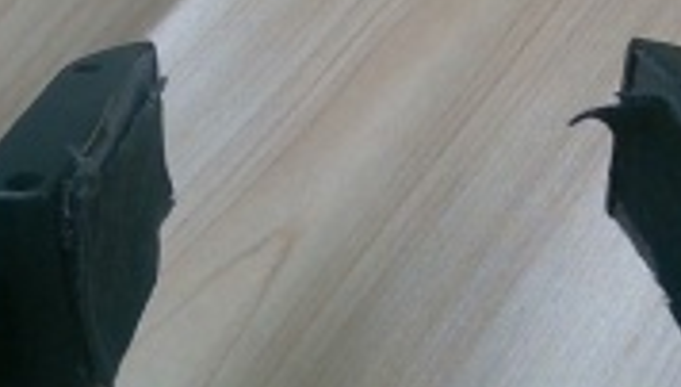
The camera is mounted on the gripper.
Please tell me the depth of point (x=617, y=258) as seen from the camera.
[1] 0.172 m [2] 0.311 m
[1] 0.172 m
depth of point (x=418, y=358)
[1] 0.079 m [2] 0.163 m
[2] 0.163 m
Please compute the straight-line distance between point (x=418, y=358) and point (x=491, y=346). Report lengths in meters.
0.015 m
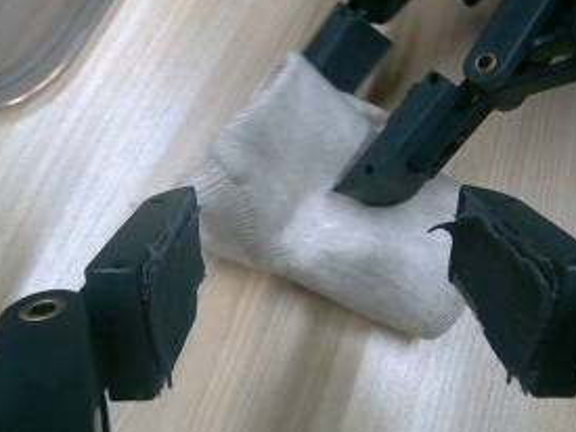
Please tell me the depth of point (x=239, y=22) as seen from the camera.
[1] 0.095 m [2] 0.179 m
[2] 0.179 m
depth of point (x=430, y=309)
[1] 0.270 m [2] 0.126 m
[2] 0.126 m
Please compute the straight-line distance between point (x=430, y=309) and point (x=482, y=254).
[1] 0.100 m [2] 0.054 m [3] 0.345 m [4] 0.186 m
[2] 0.054 m
